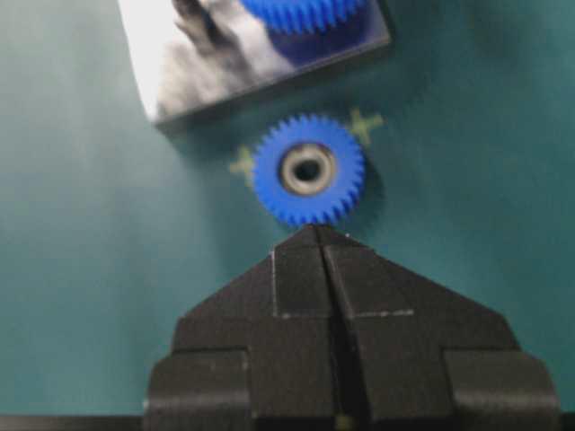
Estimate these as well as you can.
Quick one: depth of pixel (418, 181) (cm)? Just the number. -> 32.8
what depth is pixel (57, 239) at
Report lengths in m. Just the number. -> 0.361
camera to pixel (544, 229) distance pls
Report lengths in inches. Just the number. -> 12.2
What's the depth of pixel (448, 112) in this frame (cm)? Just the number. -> 33.4
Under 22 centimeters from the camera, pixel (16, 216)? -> no
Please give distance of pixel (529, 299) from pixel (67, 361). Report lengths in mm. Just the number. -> 261
